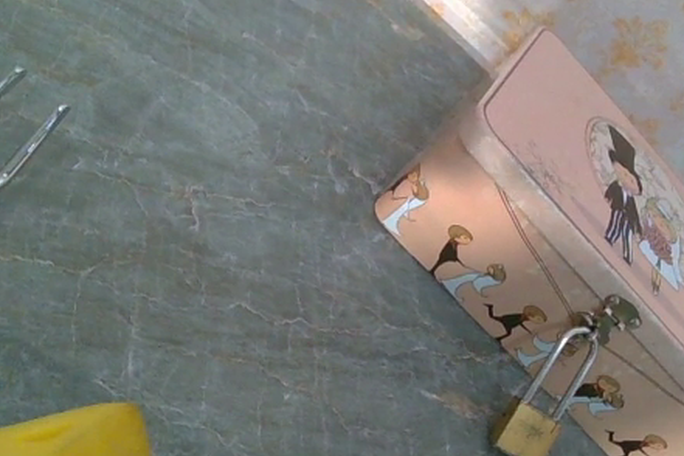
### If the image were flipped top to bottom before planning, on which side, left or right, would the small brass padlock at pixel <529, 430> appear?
Right.

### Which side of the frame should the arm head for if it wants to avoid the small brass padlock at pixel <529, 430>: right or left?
Left.

